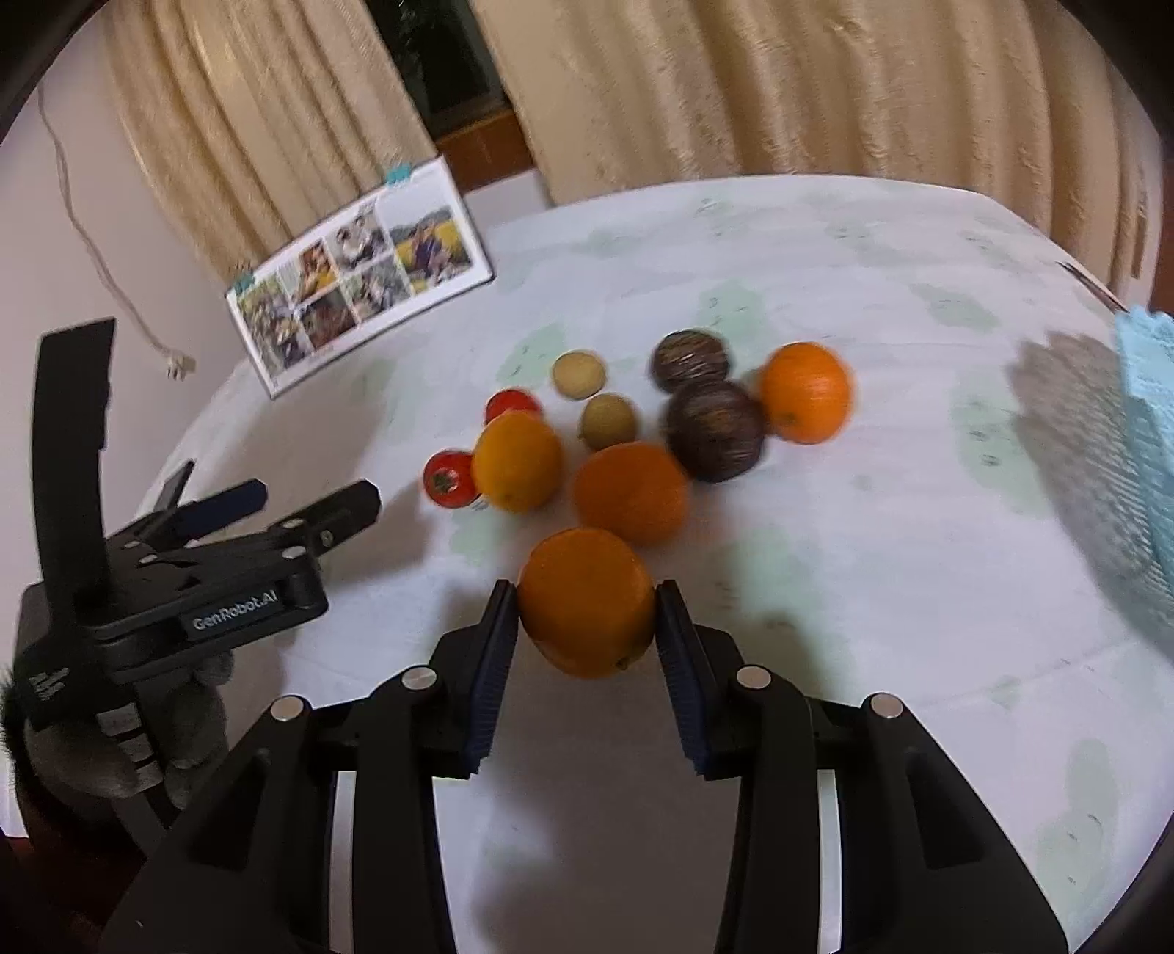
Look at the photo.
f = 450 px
1. Edge to edge, how wide is the orange fruit near x=585, y=591?
The real-world width of the orange fruit near x=585, y=591 is close to 1.3 in.
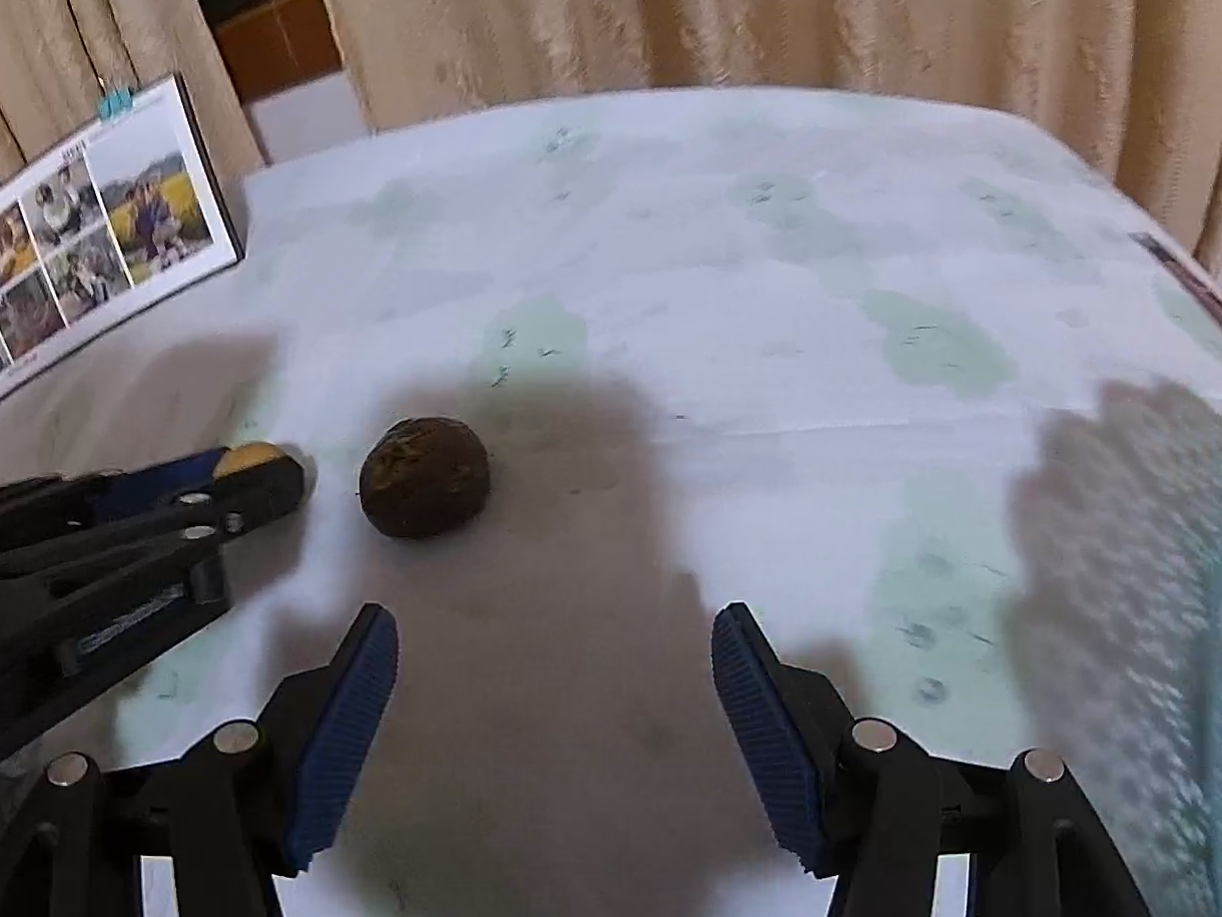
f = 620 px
2. Edge to edge, how wide is the dark brown wrinkled round fruit near x=425, y=479?
The real-world width of the dark brown wrinkled round fruit near x=425, y=479 is close to 1.5 in.
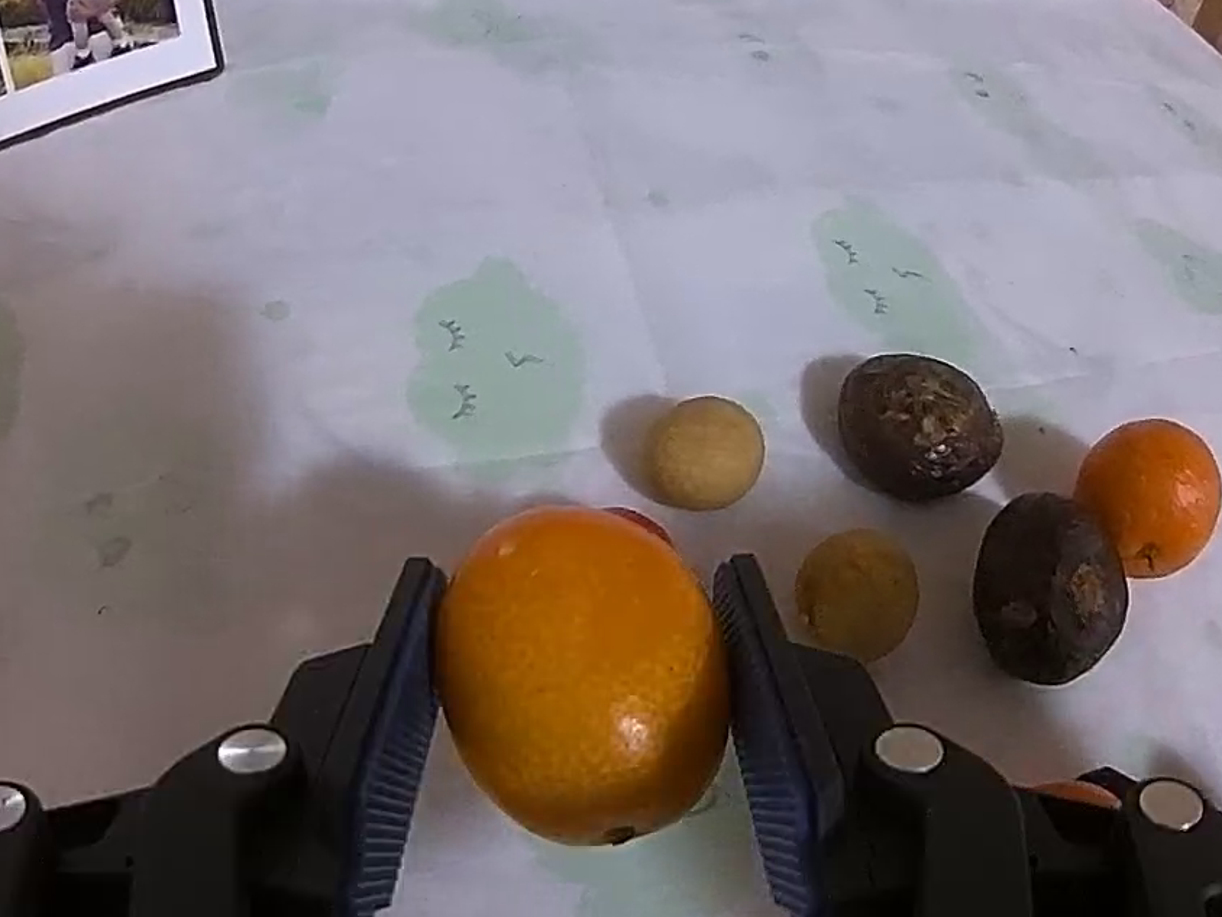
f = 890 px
3. Edge to edge, how wide is the large orange near x=576, y=636?
The real-world width of the large orange near x=576, y=636 is close to 1.4 in.
